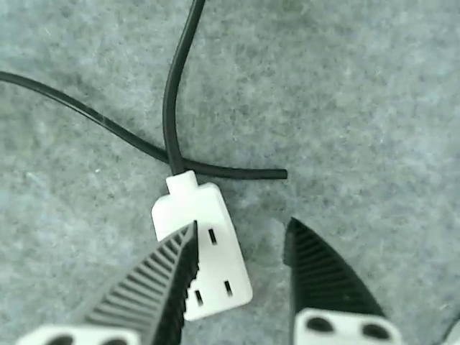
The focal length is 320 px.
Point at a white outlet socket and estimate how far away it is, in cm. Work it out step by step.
Pixel: (204, 251)
Opposite edges: (176, 175), (221, 311)
Span in pixels = √((221 - 176)² + (311 - 175)²) = 143 px
Actual span ≈ 5.5 cm
Distance from the camera = focal length · actual span / span in pixels = 320 · 5.5 / 143 = 12.3 cm
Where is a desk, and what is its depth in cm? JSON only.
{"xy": [373, 86], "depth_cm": 14.1}
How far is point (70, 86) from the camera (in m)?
0.13
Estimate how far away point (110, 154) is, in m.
0.13
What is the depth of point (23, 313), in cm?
13.9
